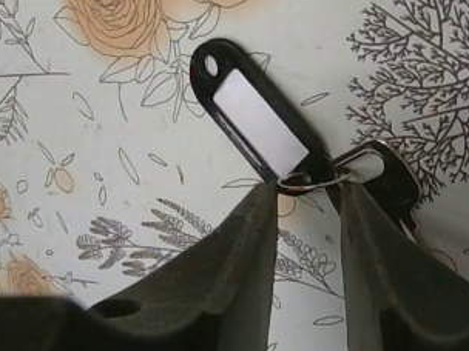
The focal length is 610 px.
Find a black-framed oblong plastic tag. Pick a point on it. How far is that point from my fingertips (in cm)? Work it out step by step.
Where the fingertips would meet: pixel (308, 195), depth ≈ 14.9 cm
Black-framed oblong plastic tag: pixel (270, 133), depth ≈ 15.9 cm
Ahead = object depth - fingertip depth = 15.9 - 14.9 = 1.0 cm
Right of the fingertips ≈ -1.0 cm
Down from the fingertips ≈ -1.5 cm
Total distance = √(ahead² + right² + down²) = √(1.0² + (-1.0)² + (-1.5)²) = 2.1 cm
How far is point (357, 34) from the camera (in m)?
0.141
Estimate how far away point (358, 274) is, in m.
0.108
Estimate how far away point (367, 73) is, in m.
0.143
